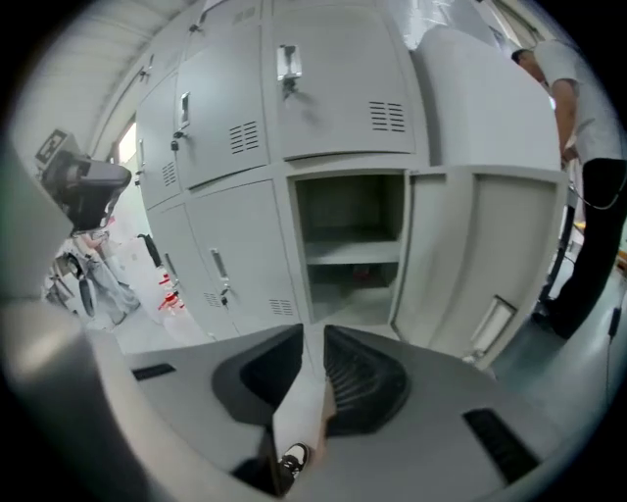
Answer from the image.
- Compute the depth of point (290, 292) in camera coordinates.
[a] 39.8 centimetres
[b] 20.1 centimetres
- [a] 39.8 centimetres
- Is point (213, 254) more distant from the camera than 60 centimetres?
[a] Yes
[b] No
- [b] No
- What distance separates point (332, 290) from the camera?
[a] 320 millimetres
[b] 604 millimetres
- [b] 604 millimetres
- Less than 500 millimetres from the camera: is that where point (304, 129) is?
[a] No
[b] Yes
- [b] Yes
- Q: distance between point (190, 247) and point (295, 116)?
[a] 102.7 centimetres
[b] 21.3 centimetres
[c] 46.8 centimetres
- [c] 46.8 centimetres
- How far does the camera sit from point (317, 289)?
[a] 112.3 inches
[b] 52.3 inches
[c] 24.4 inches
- [c] 24.4 inches
